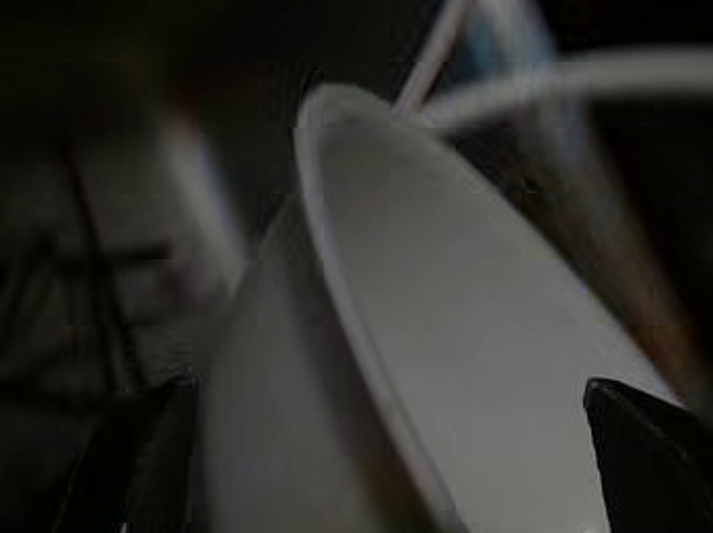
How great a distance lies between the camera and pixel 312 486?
0.105m

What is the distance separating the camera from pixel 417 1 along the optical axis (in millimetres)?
369

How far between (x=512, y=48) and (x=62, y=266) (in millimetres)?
227

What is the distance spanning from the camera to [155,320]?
0.415m

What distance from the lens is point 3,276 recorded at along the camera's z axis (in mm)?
364

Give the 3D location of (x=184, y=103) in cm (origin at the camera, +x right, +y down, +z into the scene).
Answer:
(-9.0, -8.6, 43.3)

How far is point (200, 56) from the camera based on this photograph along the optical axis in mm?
413

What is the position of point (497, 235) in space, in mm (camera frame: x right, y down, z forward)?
(39, -9, 234)

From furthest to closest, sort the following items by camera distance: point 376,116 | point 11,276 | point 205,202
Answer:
1. point 205,202
2. point 11,276
3. point 376,116

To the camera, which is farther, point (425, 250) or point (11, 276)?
point (11, 276)

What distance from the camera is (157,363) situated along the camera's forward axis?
0.408m

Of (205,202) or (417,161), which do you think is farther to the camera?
(205,202)

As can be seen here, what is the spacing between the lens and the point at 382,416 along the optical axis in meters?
0.100

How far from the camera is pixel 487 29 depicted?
363 mm

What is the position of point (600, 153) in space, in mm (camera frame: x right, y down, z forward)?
(106, -50, 368)

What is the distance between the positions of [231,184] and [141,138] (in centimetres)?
5.3

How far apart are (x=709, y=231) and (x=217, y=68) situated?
24.8cm

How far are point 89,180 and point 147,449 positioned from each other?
348 mm

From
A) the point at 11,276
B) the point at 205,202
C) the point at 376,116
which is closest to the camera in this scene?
the point at 376,116

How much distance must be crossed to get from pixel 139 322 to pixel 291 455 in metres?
0.316

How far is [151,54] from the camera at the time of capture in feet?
1.354

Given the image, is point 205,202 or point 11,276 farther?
point 205,202

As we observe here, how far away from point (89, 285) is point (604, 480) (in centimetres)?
32.9
